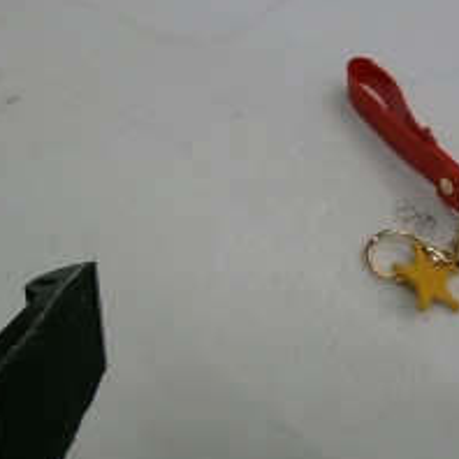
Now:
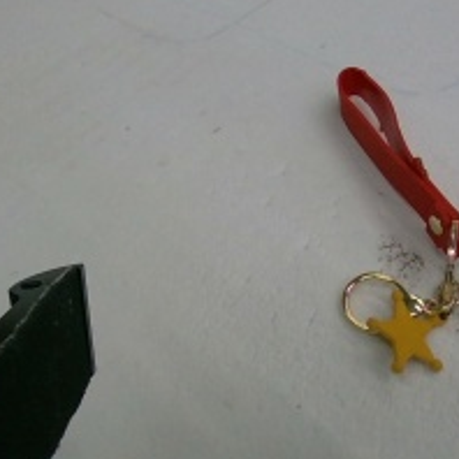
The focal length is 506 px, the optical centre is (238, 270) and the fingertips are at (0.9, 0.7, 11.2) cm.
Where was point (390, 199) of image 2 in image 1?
[401, 170]
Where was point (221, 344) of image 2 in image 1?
[256, 295]
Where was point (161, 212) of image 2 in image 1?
[189, 185]
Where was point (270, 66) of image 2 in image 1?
[281, 61]
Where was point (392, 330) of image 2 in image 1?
[415, 274]
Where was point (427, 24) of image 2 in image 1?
[423, 23]
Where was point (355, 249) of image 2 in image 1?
[373, 212]
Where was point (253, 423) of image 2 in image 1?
[291, 361]
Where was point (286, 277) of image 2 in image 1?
[311, 236]
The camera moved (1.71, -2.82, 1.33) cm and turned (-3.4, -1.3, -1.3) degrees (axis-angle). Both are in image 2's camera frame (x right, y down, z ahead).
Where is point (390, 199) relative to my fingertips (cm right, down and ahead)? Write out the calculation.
Match in image 1: (401, 170)
Lens distortion: small
Without the rotation = (401, 170) rotated by (3.4, 1.3, 1.3) degrees = (419, 141)
Parallax in y = 141 - 199 = -58 px
Pixels from centre = 141 - 270 = -129 px
Depth = (focal length * move down - pixels from centre * move ahead) / parallax = (506 * (-2.82) - (-129) * 1.33) / (-58) = (-1426.92 - (-171.57)) / (-58) = -1255.35 / (-58) = 21.6 cm
Right of the camera = (x - centre x) * depth / focal length = (390 - 238) * 21.6 / 506 = 6.5 cm
Down from the camera = (y - centre y) * depth / focal length = (199 - 270) * 21.6 / 506 = -3.0 cm
From the fingertips = (right, down, depth) - fingertips = (6.5, -3.0, 21.6) - (0.9, 0.7, 11.2) = (5.6, -3.7, 10.4) cm
Between the fingers? no
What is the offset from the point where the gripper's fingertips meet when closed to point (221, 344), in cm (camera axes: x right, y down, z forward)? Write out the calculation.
Match in image 1: (256, 295)
Lens distortion: small
Without the rotation = (256, 295) rotated by (3.4, 1.3, 1.3) degrees = (267, 265)
Parallax in y = 265 - 344 = -79 px
Pixels from centre = 265 - 270 = -5 px
Depth = (focal length * move down - pixels from centre * move ahead) / parallax = (506 * (-2.82) - (-5) * 1.33) / (-79) = (-1426.92 - (-6.65)) / (-79) = -1420.27 / (-79) = 18.0 cm
Right of the camera = (x - centre x) * depth / focal length = (221 - 238) * 18.0 / 506 = -0.6 cm
Down from the camera = (y - centre y) * depth / focal length = (344 - 270) * 18.0 / 506 = 2.6 cm
From the fingertips = (right, down, depth) - fingertips = (-0.6, 2.6, 18.0) - (0.9, 0.7, 11.2) = (-1.5, 1.9, 6.8) cm
Between the fingers? no
